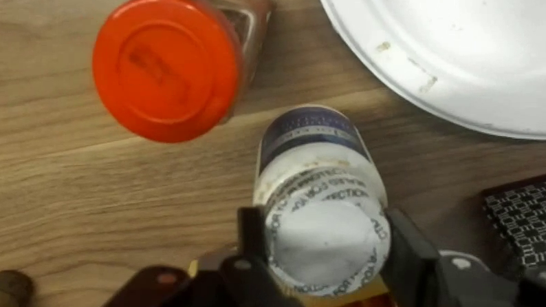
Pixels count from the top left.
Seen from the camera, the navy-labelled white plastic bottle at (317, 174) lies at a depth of 15.7 cm.
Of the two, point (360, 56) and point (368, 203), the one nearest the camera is point (368, 203).
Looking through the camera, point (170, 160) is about 27.1 cm away.
